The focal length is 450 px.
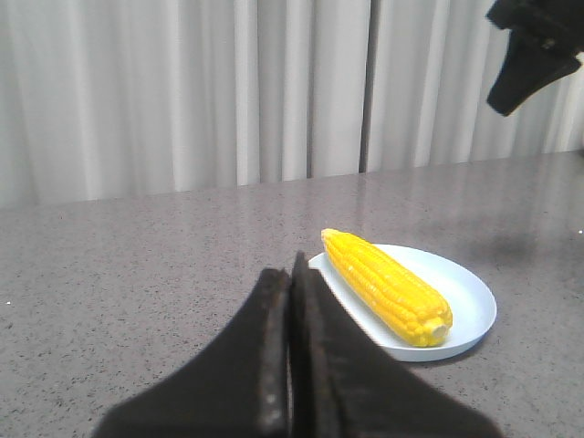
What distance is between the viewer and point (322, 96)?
2.677 ft

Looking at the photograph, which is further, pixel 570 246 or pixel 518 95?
pixel 570 246

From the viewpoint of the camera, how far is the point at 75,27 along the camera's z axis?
2.061 feet

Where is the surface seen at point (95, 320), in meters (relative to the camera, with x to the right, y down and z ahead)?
(-0.180, 0.111, 0.410)

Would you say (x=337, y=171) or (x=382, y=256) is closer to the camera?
(x=382, y=256)

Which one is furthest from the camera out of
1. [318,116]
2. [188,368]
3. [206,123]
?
[318,116]

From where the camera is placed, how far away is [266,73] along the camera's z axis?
764 millimetres

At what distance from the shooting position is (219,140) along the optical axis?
0.775m

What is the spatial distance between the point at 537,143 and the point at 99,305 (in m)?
0.992

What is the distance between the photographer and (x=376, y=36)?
0.806m

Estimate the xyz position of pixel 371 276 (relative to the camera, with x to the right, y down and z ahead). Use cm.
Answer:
(7.3, 7.1, 41.1)

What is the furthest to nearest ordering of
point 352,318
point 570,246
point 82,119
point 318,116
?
point 318,116 > point 82,119 > point 570,246 > point 352,318

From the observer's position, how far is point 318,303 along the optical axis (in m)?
0.094

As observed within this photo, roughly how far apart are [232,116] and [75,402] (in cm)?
52.9

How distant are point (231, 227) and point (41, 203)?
0.326 m

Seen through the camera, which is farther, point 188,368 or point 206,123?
point 206,123

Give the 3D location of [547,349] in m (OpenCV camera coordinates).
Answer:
(0.214, 0.126, 0.379)

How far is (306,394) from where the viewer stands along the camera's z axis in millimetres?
80

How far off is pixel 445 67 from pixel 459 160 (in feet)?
0.657

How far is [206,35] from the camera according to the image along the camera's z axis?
2.339 feet

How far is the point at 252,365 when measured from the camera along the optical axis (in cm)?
6.9

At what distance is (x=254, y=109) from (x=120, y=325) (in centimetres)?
45.2

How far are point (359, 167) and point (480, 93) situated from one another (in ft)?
0.983
